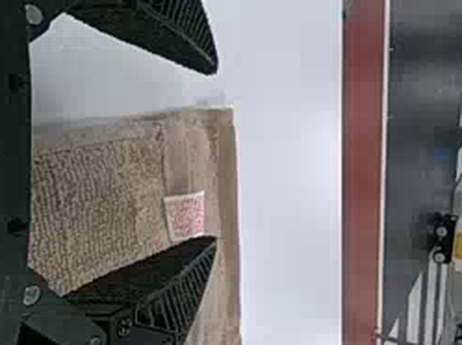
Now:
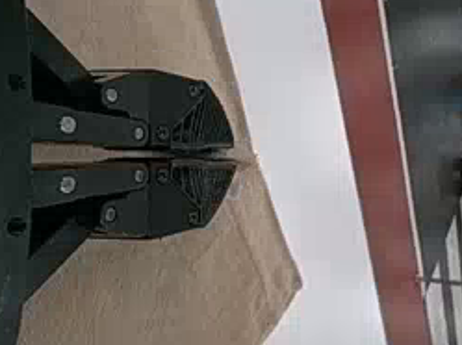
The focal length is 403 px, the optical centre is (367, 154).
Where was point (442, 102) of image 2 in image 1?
[428, 154]
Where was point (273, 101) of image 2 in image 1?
[269, 232]
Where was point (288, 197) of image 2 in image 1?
out of view
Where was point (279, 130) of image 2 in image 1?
[269, 266]
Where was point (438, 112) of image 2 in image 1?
[423, 164]
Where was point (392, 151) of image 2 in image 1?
[372, 199]
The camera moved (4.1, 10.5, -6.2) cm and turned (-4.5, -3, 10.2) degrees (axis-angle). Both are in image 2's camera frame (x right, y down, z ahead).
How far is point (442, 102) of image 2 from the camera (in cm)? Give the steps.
Match in image 1: (428, 154)
Lens distortion: small
Without the rotation = (428, 154) rotated by (4.5, 3, -10.2) degrees = (446, 109)
Parallax in y = 109 - 102 = 7 px, too small to triangulate
Depth ≈ 468.6 cm
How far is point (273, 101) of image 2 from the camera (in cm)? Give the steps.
Match in image 1: (269, 232)
Lens distortion: small
Without the rotation = (269, 232) rotated by (4.5, 3, -10.2) degrees = (304, 213)
Parallax in y = 213 - 101 = 112 px
Pixels from centre = 213 - 154 = 59 px
Depth = (focal length × move down - pixels from centre × move ahead) / parallax = (403 × 10.5 - 59 × (-6.2)) / 112 = (4231.5 - (-365.8)) / 112 = 4597.3 / 112 = 41.0 cm
